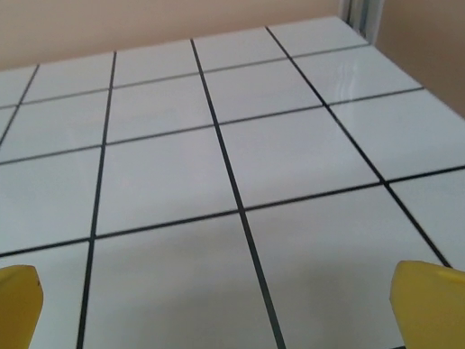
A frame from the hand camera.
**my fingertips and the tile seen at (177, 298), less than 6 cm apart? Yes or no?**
No

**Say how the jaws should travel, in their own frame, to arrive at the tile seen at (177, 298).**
Left: 1.9 cm, down: 8.7 cm and forward: 7.0 cm

